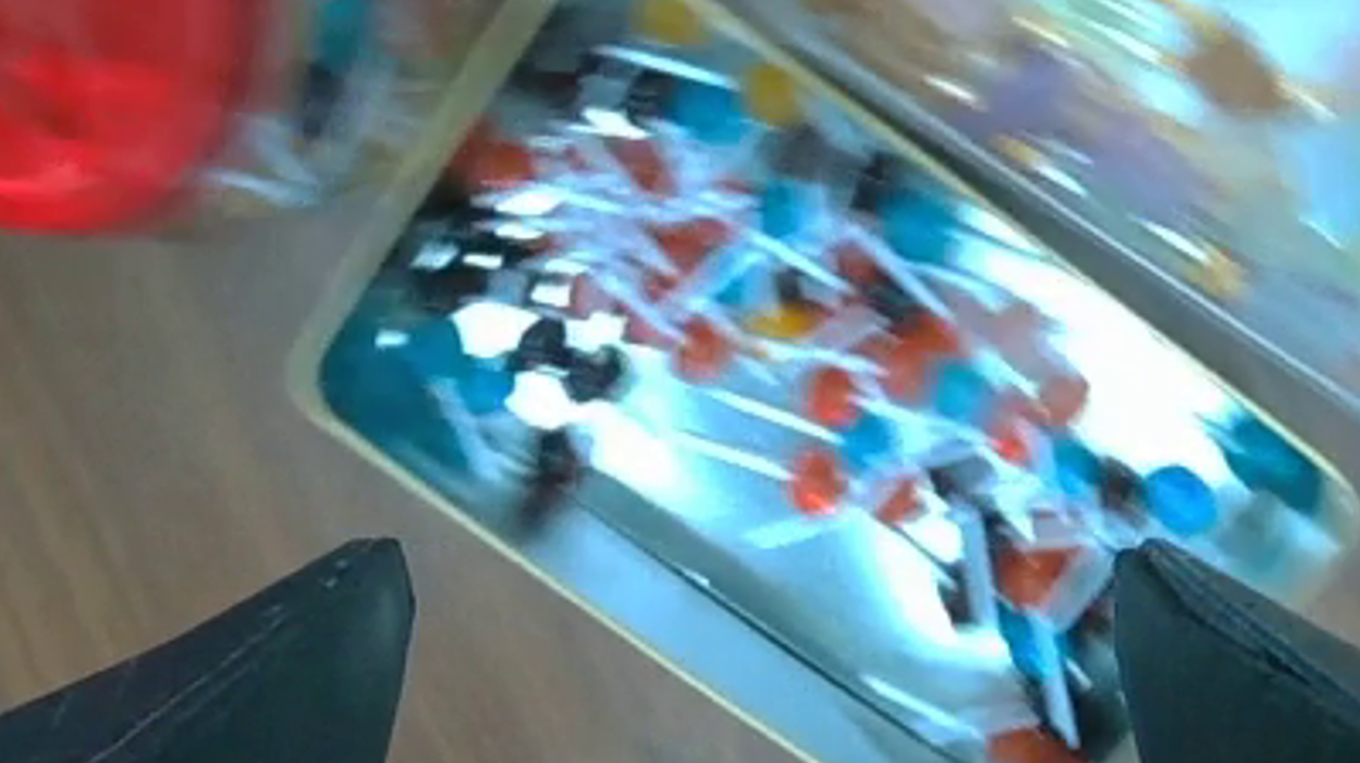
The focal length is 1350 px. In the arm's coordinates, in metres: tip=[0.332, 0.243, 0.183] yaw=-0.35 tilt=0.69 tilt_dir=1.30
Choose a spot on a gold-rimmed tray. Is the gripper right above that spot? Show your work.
Gold-rimmed tray: pixel (809, 386)
Spot straight below the gripper: (806, 352)
Error right in the picture: about 0.001 m
Error up in the picture: about -0.008 m
Picture right, in the arm's axes = (cos(yaw), sin(yaw)) = (cos(-0.35), sin(-0.35)) = (0.939, -0.343)
Picture up, in the arm's axes = (-sin(yaw), cos(yaw)) = (0.343, 0.939)
Move = error right * picture right + error up * picture up = 0.001 * (0.939, -0.343) + (-0.008) * (0.343, 0.939) = (-0.002, -0.008) m
New position = tip + move = (0.332, 0.243) + (-0.002, -0.008) = (0.330, 0.235) m
Length of the move = sqrt((-0.002)^2 + (-0.008)^2) = 0.008 m
Lined up (within 0.02 m)? 0.008 < 0.02, so yes
